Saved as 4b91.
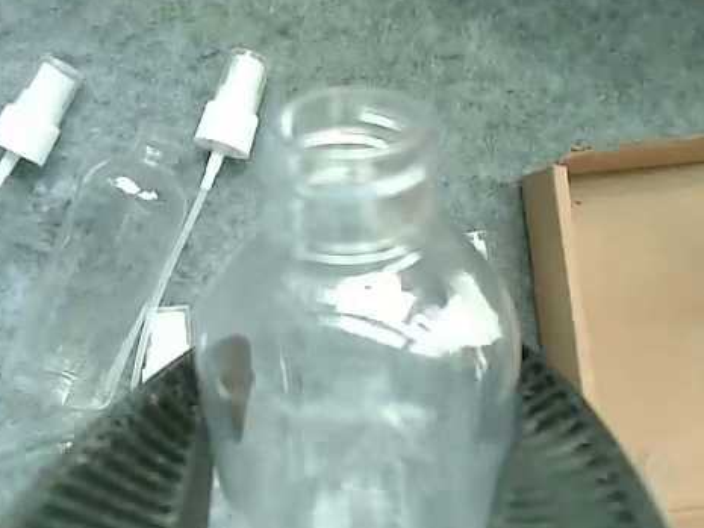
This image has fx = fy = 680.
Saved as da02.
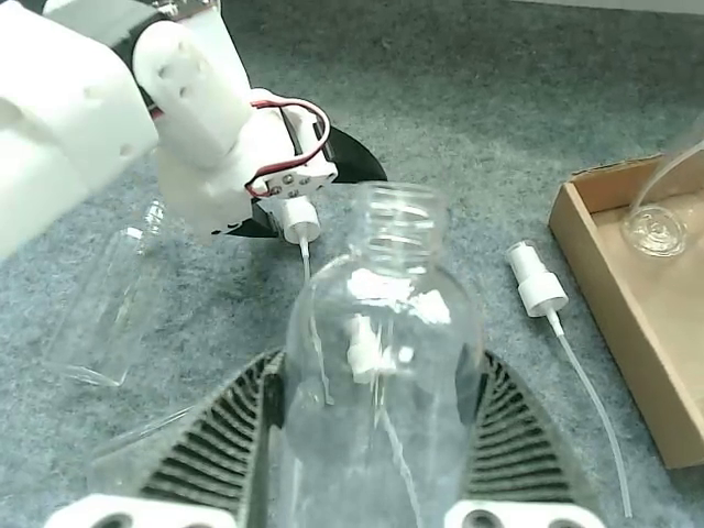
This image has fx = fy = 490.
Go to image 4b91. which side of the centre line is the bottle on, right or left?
left

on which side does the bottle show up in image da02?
left

